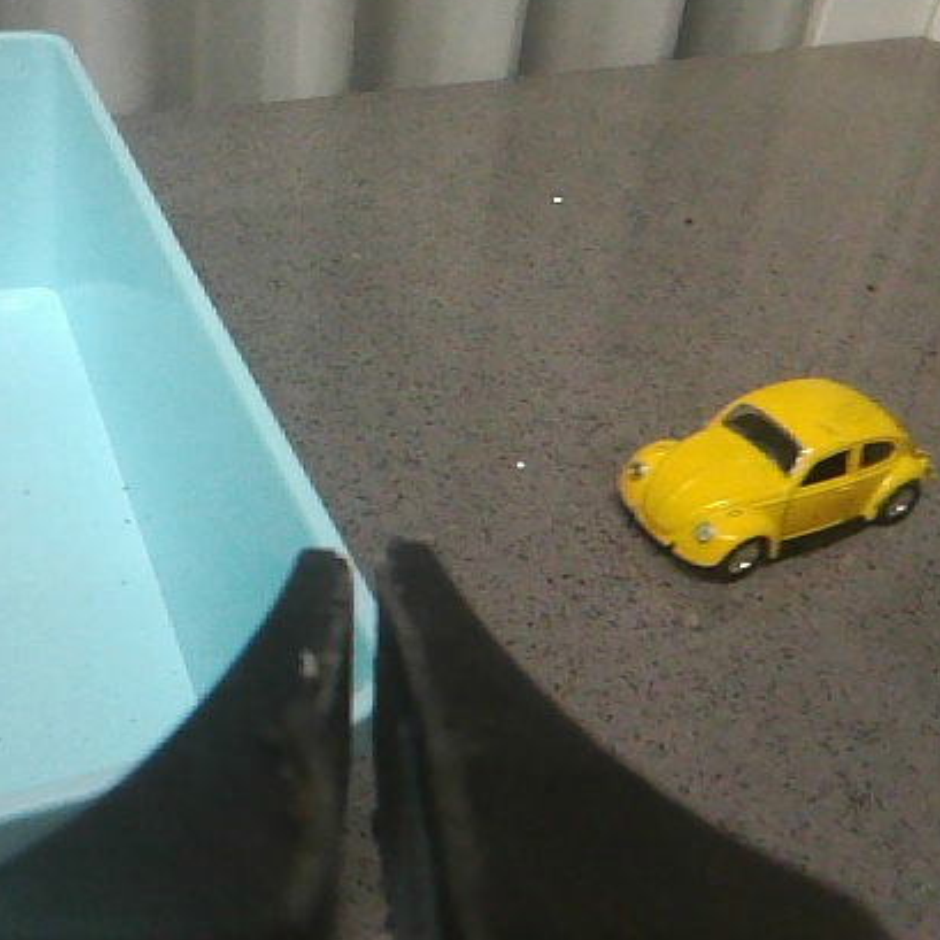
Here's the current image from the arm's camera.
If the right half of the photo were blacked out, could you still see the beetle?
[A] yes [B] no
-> B
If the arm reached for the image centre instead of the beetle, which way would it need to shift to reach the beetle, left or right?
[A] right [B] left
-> A
